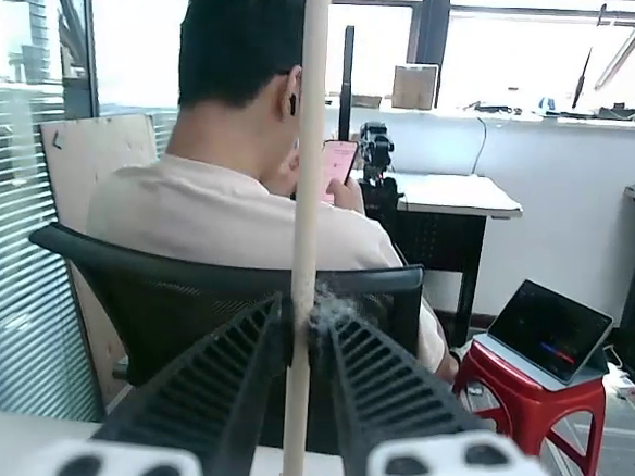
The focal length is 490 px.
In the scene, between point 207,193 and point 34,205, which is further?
point 34,205

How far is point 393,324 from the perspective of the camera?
60.7 cm

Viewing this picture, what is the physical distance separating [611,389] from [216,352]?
7.522 ft

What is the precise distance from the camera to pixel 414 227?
6.384ft

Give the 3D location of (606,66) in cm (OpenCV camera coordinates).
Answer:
(119.2, -70.7, 199.9)

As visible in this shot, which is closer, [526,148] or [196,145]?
[196,145]

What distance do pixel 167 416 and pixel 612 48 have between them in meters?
2.391

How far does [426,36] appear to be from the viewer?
2.061 m

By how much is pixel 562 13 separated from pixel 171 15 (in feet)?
5.002

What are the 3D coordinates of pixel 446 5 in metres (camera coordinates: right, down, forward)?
(0.534, -0.962, 2.013)

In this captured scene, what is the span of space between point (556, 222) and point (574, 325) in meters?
1.040

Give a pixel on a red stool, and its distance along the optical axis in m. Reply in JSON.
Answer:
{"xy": [534, 398], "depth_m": 1.172}

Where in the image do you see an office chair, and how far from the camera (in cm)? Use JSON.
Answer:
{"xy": [220, 284], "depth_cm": 55.1}

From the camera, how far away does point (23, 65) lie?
1.022 m

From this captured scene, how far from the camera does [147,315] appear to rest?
2.145ft

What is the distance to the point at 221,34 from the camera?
1.990 ft

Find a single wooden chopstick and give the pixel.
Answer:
(313,132)

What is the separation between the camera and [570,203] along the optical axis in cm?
211.7

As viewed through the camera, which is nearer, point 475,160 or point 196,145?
point 196,145

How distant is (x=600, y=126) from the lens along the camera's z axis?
2.006 m
